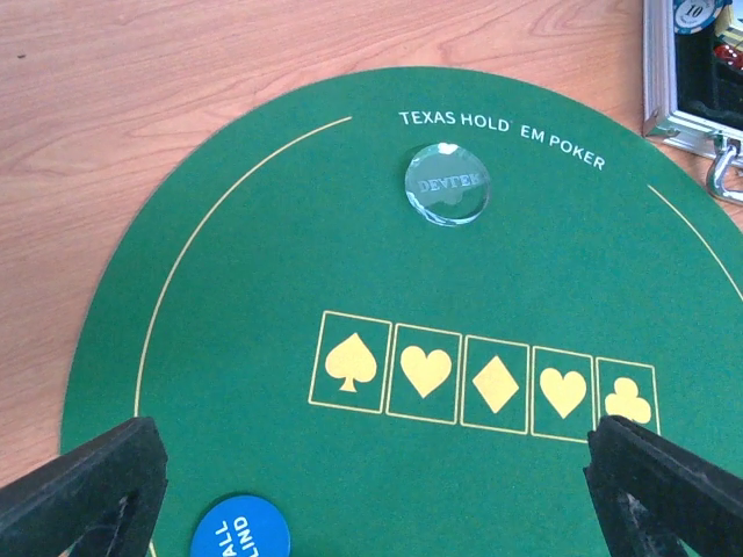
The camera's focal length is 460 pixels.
in-plane offset from the gripper's centerline to the blue disc located at x=244, y=527: 6.5 centimeters left; 13.9 centimeters down
the blue disc located at x=244, y=527 approach-axis distance ahead of gripper: 8.3 centimeters
